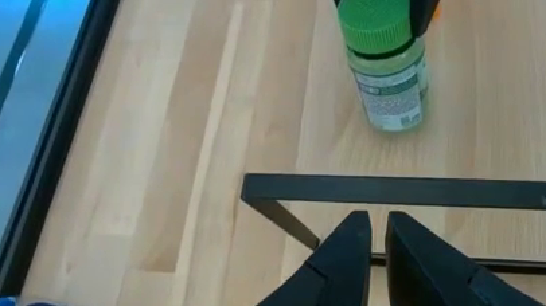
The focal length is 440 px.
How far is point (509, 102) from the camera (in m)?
0.319
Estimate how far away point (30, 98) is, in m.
0.478
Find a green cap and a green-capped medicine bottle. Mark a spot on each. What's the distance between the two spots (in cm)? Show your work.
Green cap: at (375, 3), depth ≈ 23.8 cm
Green-capped medicine bottle: at (383, 50), depth ≈ 24.2 cm
Difference across the image ≈ 2.5 cm
Depth difference = 24.2 − 23.8 = 0.4 cm
Total distance = √(difference across the image² + depth difference²) = √(2.5² + 0.4²) = 2.5 cm
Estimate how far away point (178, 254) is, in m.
0.372
